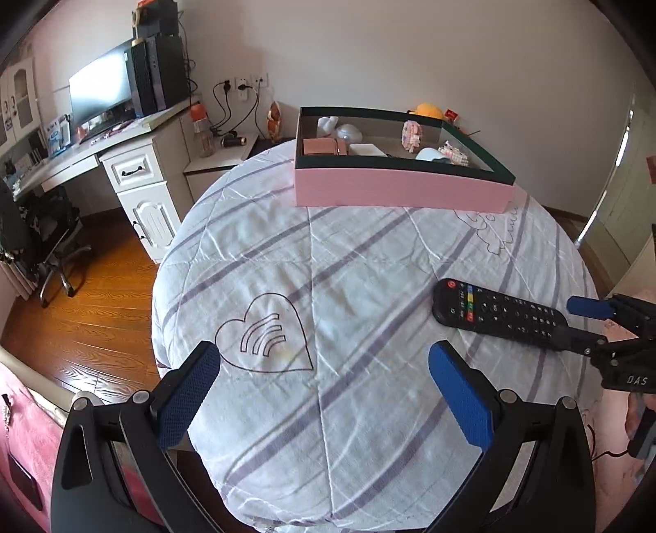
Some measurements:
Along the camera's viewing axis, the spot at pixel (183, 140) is 91 cm out.
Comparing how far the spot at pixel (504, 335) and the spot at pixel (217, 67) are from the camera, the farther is the spot at pixel (217, 67).
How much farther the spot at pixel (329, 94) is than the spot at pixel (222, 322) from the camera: 91 cm.
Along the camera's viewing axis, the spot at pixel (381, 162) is 24 cm out.
